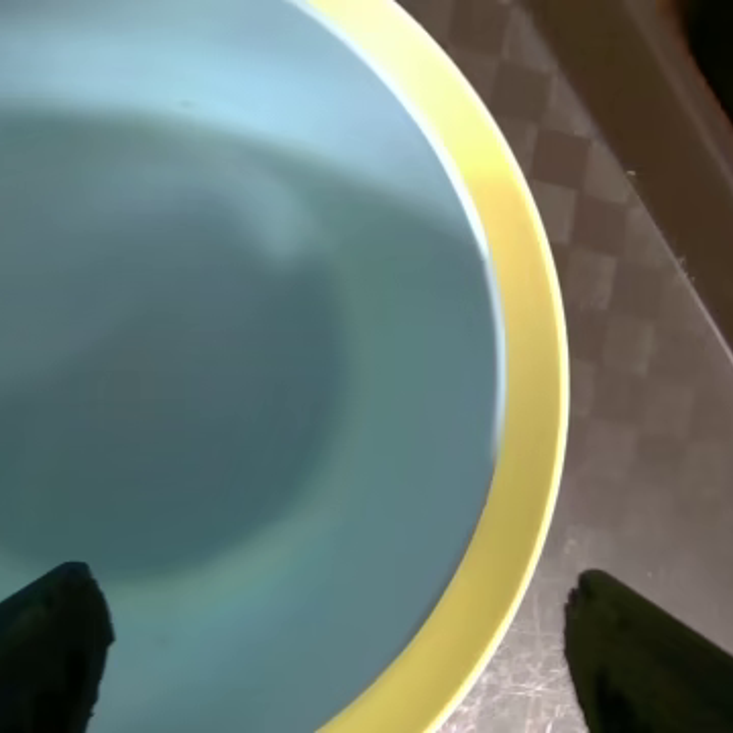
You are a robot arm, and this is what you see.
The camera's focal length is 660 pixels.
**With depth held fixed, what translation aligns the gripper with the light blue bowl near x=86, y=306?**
2.0 inches to the left, 0.9 inches up.

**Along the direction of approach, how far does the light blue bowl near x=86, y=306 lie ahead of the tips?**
2.3 inches.

